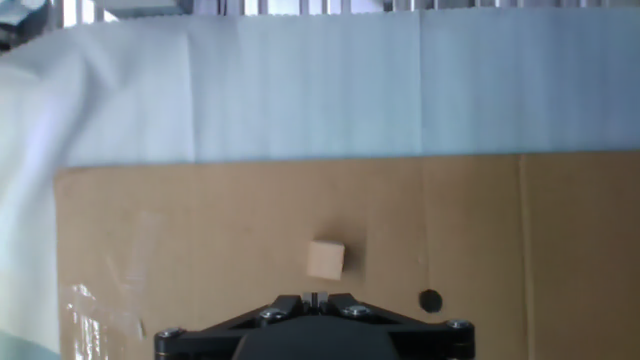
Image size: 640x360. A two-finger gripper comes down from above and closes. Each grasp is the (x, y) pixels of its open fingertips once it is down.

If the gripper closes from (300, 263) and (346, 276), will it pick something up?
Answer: Yes

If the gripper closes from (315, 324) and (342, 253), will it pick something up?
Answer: No

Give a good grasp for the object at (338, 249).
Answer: [[298, 255], [354, 259]]

